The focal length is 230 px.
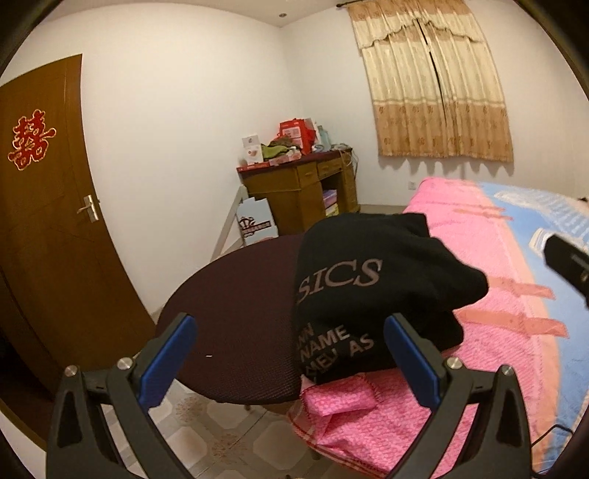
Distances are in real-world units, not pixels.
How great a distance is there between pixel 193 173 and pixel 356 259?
1.44 meters

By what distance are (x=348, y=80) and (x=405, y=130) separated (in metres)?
0.78

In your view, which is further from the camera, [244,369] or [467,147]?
[467,147]

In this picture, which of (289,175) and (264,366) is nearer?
(264,366)

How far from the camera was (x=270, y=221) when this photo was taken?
1675 mm

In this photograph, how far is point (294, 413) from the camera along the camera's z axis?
22.9 centimetres

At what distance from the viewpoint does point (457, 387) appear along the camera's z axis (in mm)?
48

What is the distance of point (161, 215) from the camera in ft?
3.96

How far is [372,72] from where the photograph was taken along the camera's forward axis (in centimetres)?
153.4

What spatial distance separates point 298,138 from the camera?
1.81 meters

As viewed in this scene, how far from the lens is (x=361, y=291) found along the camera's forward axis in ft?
0.62

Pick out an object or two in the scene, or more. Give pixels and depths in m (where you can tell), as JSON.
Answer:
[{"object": "curtain", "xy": [434, 85], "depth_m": 1.256}, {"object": "white box", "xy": [255, 220], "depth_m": 1.686}, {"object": "wooden desk", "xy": [305, 192], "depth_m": 1.529}, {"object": "dark round stool", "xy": [235, 313], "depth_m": 0.369}, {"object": "bed", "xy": [496, 313]}, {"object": "folded black garment", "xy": [372, 290], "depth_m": 0.183}]

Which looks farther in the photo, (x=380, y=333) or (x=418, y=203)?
(x=418, y=203)

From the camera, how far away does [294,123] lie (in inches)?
70.03

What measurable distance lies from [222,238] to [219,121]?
0.90 m

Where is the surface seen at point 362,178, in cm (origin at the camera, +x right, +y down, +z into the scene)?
(75.4, -75.7, 217.4)

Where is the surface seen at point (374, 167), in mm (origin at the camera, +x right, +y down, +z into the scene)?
(851, -847, 2041)

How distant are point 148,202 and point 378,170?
6.630ft
